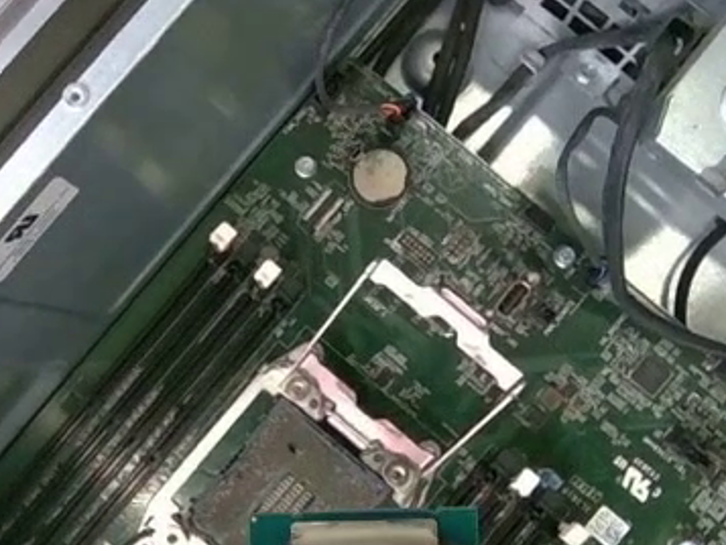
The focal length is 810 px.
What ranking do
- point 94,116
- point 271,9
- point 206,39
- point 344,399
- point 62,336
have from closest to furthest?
point 94,116
point 206,39
point 271,9
point 62,336
point 344,399

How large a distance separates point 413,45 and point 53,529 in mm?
230

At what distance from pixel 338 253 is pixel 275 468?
0.082 m

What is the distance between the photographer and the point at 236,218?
30.0 centimetres

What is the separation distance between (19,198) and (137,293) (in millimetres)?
149

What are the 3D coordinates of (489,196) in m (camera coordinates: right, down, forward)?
(0.046, -0.028, 0.304)

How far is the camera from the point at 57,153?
0.152 metres

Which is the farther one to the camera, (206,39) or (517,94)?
(517,94)

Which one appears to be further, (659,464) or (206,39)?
(659,464)

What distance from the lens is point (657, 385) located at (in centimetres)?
29.8

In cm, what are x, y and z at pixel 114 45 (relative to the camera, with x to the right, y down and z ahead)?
(-4.7, -4.3, 15.3)

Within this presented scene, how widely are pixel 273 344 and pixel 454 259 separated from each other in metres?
0.074

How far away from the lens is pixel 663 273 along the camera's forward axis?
31.6cm

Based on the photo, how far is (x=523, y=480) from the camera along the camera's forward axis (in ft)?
0.901

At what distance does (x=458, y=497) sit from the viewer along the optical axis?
0.289m

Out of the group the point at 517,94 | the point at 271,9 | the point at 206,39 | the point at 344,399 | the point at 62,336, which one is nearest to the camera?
the point at 206,39

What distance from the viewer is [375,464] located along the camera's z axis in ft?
0.944

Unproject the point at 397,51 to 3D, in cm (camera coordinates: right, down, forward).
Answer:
(1.3, -8.7, 32.5)

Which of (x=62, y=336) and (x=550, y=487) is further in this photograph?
(x=550, y=487)

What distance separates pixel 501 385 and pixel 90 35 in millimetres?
195

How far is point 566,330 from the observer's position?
0.299 m

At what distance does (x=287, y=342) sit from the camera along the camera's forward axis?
11.64 inches

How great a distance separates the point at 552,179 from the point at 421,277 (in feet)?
0.218
